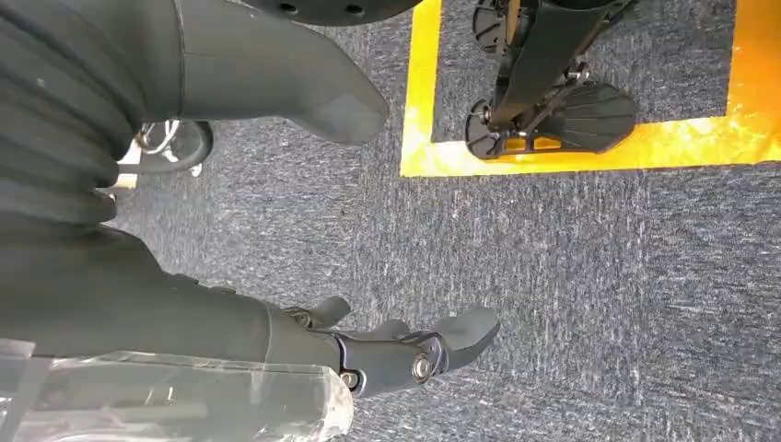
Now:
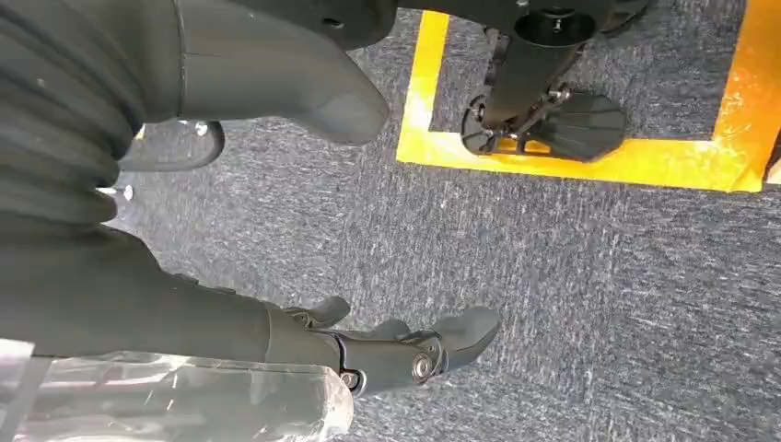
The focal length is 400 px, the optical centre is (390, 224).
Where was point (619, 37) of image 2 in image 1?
[614, 28]
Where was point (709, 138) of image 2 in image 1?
[723, 113]
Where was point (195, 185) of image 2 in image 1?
[193, 227]
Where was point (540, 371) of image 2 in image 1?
[581, 376]
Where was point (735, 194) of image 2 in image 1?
[761, 165]
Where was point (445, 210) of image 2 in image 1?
[457, 220]
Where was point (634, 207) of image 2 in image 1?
[656, 192]
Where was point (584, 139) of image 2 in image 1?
[594, 130]
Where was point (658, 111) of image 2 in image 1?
[665, 94]
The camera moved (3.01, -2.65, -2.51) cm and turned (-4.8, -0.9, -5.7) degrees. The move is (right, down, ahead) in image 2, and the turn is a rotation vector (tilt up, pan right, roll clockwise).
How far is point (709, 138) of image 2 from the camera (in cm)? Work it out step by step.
In image 1: (723, 113)
Lens distortion: small
Corrected for the turn = (723, 113) rotated by (4.8, 0.9, 5.7) degrees = (753, 110)
Disparity in x = 753 - 709 = 44 px
Pixels from centre = 753 - 390 = 363 px
Depth = (focal length * move right - pixels from centre * move ahead) / disparity = (400 * 3.01 - 363 * (-2.51)) / 44 = (1204 - (-911.13)) / 44 = 2115.13 / 44 = 48.1 cm
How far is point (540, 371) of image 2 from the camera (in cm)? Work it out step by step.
In image 1: (581, 376)
Lens distortion: small
Corrected for the turn = (581, 376) rotated by (4.8, 0.9, 5.7) degrees = (569, 358)
Disparity in x = 569 - 540 = 29 px
Pixels from centre = 569 - 390 = 179 px
Depth = (focal length * move right - pixels from centre * move ahead) / disparity = (400 * 3.01 - 179 * (-2.51)) / 29 = (1204 - (-449.29)) / 29 = 1653.29 / 29 = 57.0 cm
